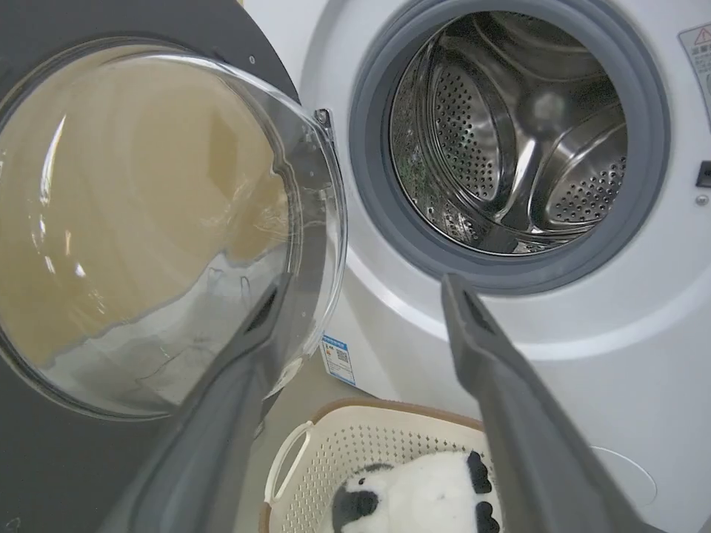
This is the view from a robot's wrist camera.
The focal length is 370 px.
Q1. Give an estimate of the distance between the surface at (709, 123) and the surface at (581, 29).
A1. around 12.4 centimeters

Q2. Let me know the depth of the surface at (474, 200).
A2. around 81.0 centimeters

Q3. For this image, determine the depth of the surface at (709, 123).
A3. around 26.3 centimeters

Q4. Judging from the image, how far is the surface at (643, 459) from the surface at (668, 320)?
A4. around 19.6 centimeters

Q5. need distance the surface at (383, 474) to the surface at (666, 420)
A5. around 34.1 centimeters

